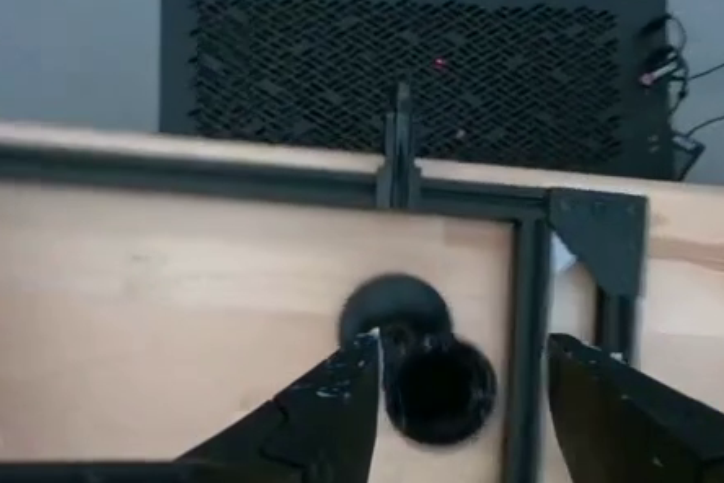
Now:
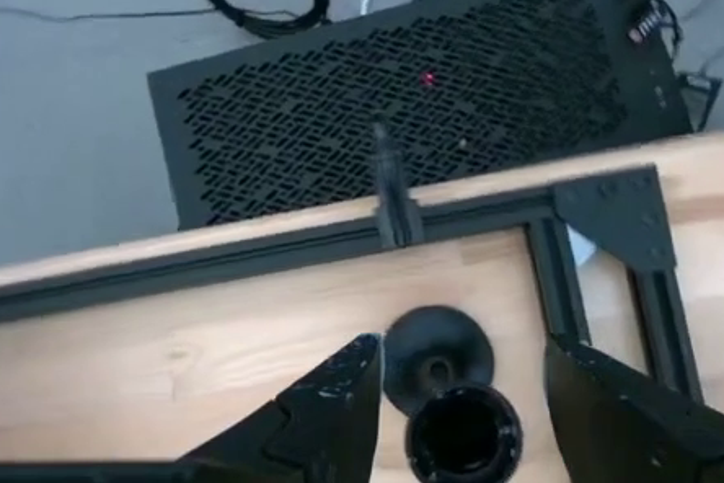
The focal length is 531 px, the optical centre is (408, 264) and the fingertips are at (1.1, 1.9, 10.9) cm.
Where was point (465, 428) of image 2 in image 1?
[438, 386]
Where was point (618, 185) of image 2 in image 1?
[609, 208]
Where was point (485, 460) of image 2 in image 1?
[453, 415]
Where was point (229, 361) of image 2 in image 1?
[188, 278]
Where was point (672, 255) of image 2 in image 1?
[639, 285]
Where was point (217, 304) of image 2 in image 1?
[192, 218]
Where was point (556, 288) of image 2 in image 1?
[530, 288]
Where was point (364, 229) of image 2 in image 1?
[361, 183]
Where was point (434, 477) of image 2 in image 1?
[404, 422]
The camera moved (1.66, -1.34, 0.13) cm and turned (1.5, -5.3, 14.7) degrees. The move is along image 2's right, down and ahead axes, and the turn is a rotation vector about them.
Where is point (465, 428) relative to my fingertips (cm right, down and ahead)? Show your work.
Match in image 1: (438, 386)
Lens distortion: small
With the camera's turn undone = (438, 386) rotated by (-1.5, 5.3, -14.7) degrees = (520, 384)
Shift in x = 520 - 465 = 55 px
Pixels from centre = 520 - 408 = 112 px
Depth = (focal length · move right - pixels from centre · move ahead) / shift = (531 · 1.66 - 112 · 0.13) / 55 = (881.46 - 14.56) / 55 = 866.9 / 55 = 15.8 cm
Right of the camera = (x - centre x) · depth / focal length = (465 - 408) · 15.8 / 531 = 1.7 cm
Down from the camera = (y - centre y) · depth / focal length = (428 - 264) · 15.8 / 531 = 4.9 cm
Offset = (right, down, depth) - fingertips = (1.7, 4.9, 15.8) - (1.1, 1.9, 10.9) = (0.6, 3.0, 4.9) cm
Between the fingers? no
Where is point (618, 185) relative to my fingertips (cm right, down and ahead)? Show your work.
Match in image 1: (609, 208)
Lens distortion: small
With the camera's turn undone = (609, 208) rotated by (-1.5, 5.3, -14.7) degrees = (646, 163)
Shift in x = 646 - 618 = 28 px
Pixels from centre = 646 - 408 = 238 px
Depth = (focal length · move right - pixels from centre · move ahead) / shift = (531 · 1.66 - 238 · 0.13) / 28 = (881.46 - 30.94) / 28 = 850.52 / 28 = 30.4 cm
Right of the camera = (x - centre x) · depth / focal length = (618 - 408) · 30.4 / 531 = 12.0 cm
Down from the camera = (y - centre y) · depth / focal length = (185 - 264) · 30.4 / 531 = -4.5 cm
Offset = (right, down, depth) - fingertips = (12.0, -4.5, 30.4) - (1.1, 1.9, 10.9) = (10.9, -6.4, 19.5) cm
Between the fingers? no
